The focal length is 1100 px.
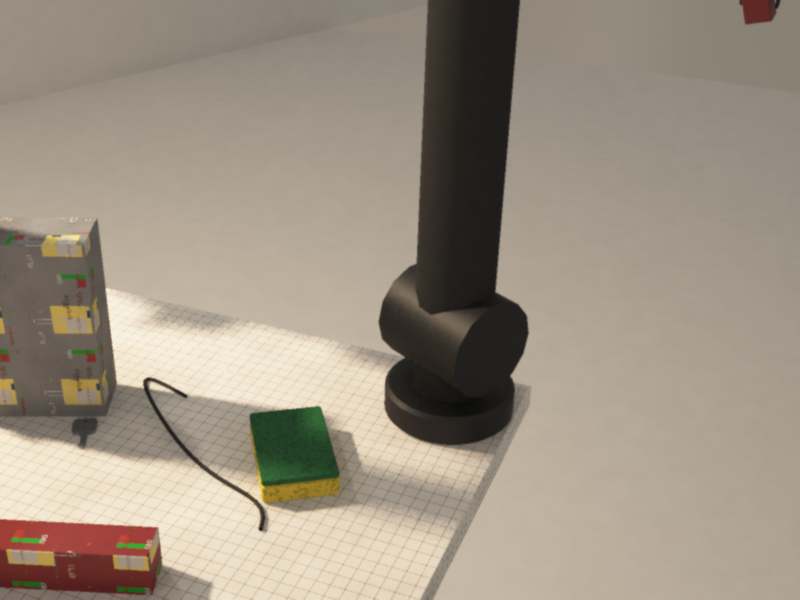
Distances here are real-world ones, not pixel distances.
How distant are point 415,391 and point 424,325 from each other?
9.1 cm

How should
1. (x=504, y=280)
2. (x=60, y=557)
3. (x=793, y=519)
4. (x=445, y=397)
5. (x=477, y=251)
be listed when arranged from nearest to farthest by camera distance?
(x=60, y=557) < (x=477, y=251) < (x=445, y=397) < (x=793, y=519) < (x=504, y=280)

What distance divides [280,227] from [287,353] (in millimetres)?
2380

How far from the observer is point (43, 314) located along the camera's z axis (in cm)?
109.2

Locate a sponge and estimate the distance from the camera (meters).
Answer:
[293, 454], 1.066 meters

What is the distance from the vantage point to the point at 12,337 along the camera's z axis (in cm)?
110.4

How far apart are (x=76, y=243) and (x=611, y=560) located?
1.560 metres

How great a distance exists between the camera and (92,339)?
1.109m

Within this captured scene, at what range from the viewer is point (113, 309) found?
135.0cm

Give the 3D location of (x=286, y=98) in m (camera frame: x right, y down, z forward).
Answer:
(-0.487, -0.864, 4.719)

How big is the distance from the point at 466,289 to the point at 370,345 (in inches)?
76.31

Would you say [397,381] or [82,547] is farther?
[397,381]

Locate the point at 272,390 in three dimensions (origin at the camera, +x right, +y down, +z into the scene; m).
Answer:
(-0.140, 0.099, 1.207)

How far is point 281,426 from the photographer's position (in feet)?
3.625

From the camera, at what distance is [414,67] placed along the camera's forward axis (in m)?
5.143

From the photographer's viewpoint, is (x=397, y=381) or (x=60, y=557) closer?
(x=60, y=557)

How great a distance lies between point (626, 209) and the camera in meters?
3.819

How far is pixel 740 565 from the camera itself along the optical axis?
2.287 metres
